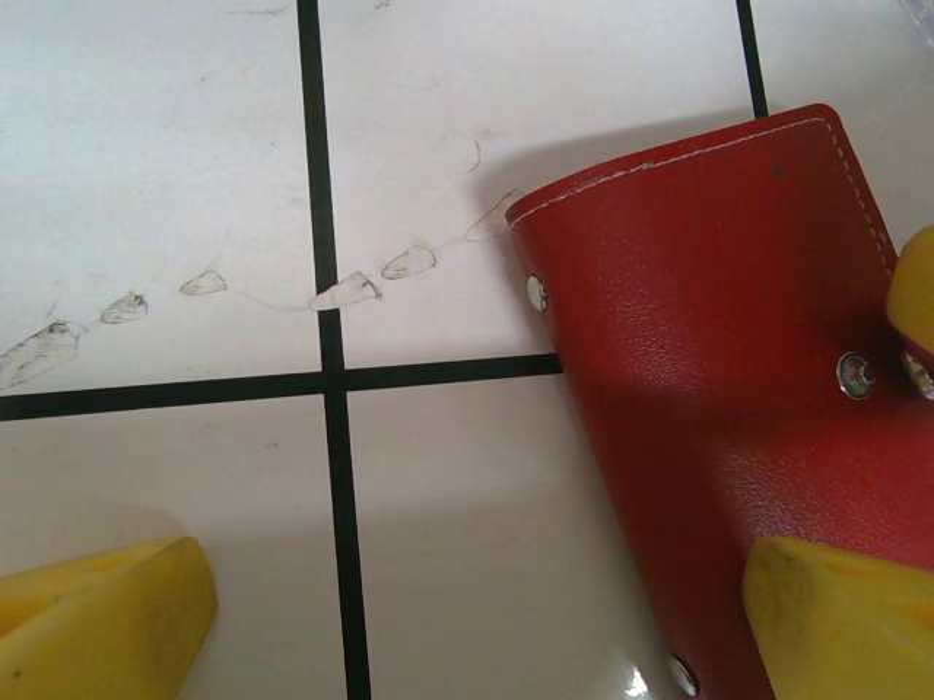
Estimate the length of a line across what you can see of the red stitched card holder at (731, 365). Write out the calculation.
Real span ≈ 6.0 cm
Opposite edges: (598, 464), (900, 351)
Span in the image = √((900 - 598)² + (464 - 351)²) = 322 px
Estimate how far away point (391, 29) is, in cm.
11.3
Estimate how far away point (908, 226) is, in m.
0.14
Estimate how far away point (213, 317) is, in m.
0.10
